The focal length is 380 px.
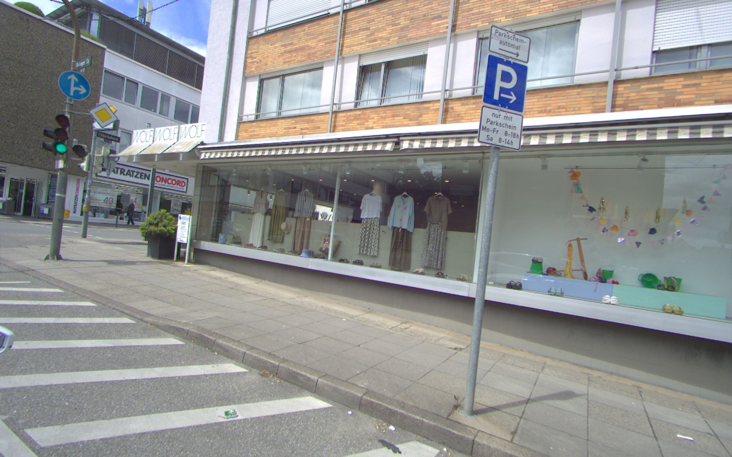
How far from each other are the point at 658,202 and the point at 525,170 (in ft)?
6.45

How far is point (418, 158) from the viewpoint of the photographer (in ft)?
21.7

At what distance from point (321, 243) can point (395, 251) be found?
1.84 metres

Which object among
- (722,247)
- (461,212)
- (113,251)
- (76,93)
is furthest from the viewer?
(461,212)

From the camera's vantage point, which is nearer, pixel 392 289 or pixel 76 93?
pixel 392 289

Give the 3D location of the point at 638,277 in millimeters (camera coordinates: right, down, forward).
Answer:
(4113, 571, 5725)

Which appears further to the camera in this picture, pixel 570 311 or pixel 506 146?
pixel 570 311

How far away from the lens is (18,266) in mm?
7634

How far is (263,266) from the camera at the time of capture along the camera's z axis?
8717 mm

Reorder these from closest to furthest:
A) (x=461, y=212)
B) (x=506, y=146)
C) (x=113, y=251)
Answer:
(x=506, y=146), (x=113, y=251), (x=461, y=212)

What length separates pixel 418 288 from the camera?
649 centimetres

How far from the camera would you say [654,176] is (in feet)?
18.7

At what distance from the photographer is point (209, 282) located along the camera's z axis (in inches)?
307

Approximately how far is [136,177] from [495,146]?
28.9 meters

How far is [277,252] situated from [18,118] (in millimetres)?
21732

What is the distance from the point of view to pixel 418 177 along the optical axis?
8.34m

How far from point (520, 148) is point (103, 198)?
28.8m

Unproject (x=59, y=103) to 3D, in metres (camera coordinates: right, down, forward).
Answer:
(-17.87, -7.56, 21.83)

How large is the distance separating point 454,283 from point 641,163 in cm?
315

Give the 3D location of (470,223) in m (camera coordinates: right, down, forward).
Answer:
(4.33, -0.62, 15.85)

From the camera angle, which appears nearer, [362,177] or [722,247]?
[722,247]

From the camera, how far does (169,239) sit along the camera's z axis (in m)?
10.0

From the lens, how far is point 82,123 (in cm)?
2310
